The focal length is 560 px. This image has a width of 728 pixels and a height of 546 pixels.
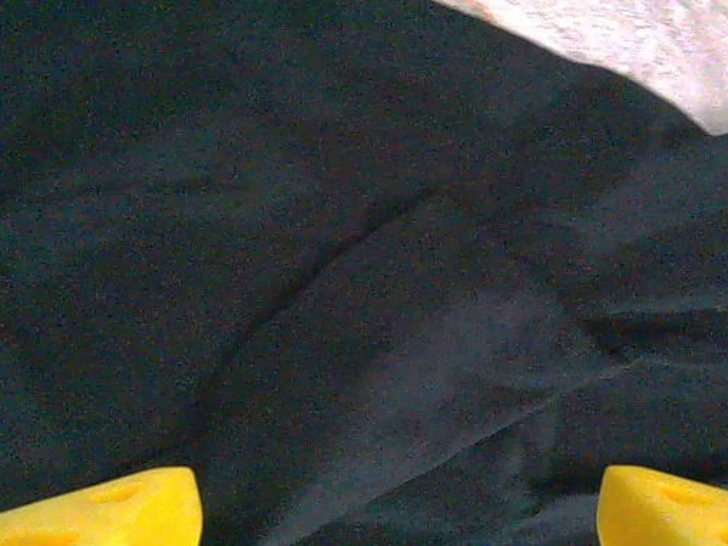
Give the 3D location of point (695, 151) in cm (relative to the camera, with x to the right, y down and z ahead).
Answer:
(14.8, -5.4, 24.4)

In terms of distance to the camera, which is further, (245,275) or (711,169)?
(711,169)

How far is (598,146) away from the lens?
22.7cm

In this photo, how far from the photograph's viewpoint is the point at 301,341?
0.673 ft

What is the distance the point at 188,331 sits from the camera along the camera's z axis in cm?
19.9

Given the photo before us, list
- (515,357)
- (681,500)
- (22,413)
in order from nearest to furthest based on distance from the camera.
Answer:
(681,500) < (22,413) < (515,357)

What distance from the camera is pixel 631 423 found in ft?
0.817

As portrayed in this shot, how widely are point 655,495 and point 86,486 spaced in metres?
0.190

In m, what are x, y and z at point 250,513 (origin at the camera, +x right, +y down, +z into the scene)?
(-0.039, 0.084, 0.194)

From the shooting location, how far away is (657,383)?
0.251 meters

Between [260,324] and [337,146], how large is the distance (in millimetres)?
71

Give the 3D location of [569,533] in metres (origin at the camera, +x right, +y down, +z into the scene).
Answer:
(0.092, 0.117, 0.243)

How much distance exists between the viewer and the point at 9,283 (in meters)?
0.185

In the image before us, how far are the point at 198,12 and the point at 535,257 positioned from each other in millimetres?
152

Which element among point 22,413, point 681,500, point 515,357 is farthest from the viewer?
point 515,357

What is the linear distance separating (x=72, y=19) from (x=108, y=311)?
0.095 m

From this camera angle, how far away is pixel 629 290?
236 mm

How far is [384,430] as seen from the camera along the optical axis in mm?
201

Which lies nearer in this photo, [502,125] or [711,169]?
[502,125]

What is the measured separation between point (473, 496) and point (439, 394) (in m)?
0.056

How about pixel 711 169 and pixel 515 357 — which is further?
pixel 711 169

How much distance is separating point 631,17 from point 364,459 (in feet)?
0.700

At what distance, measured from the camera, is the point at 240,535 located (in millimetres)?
194
